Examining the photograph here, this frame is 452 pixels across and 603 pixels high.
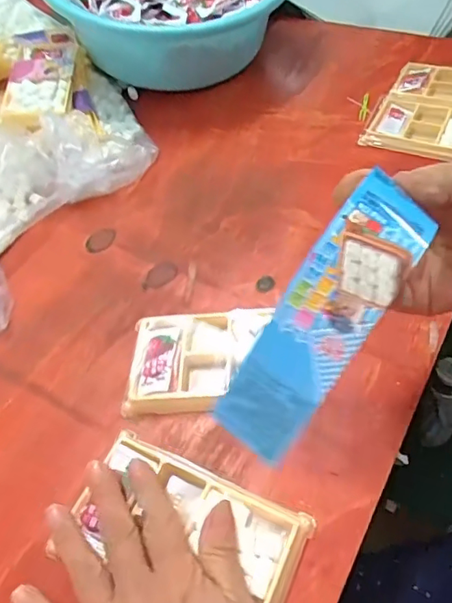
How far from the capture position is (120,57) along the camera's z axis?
552 millimetres

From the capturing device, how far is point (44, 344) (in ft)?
1.329

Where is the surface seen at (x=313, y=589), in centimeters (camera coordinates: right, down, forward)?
(4.8, 15.6, 27.9)

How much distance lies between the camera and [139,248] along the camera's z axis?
45.7 cm

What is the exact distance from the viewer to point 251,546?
0.291 metres

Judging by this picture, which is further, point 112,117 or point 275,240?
point 112,117

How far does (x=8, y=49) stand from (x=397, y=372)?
570 mm

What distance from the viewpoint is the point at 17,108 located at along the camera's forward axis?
1.708 ft

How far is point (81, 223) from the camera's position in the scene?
48.9cm

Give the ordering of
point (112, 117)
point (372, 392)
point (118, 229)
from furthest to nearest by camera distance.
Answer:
1. point (112, 117)
2. point (118, 229)
3. point (372, 392)

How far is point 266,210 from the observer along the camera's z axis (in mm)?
462

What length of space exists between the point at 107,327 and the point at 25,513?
0.458 feet

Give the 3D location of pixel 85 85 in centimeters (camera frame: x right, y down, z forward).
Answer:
(-16.2, -24.9, 57.4)

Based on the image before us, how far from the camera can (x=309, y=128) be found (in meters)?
0.525

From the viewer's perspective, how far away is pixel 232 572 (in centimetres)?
26.4

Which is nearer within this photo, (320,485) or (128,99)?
(320,485)

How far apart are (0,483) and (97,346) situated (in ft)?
0.365

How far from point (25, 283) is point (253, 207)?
213 mm

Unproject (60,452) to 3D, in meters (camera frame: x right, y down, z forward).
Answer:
(-0.110, 0.100, 0.349)

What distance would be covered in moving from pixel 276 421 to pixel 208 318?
0.572 ft

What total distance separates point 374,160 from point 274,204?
0.400 feet

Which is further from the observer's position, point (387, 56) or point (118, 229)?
point (387, 56)

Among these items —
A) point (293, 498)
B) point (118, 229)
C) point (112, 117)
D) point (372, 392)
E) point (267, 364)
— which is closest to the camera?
point (267, 364)
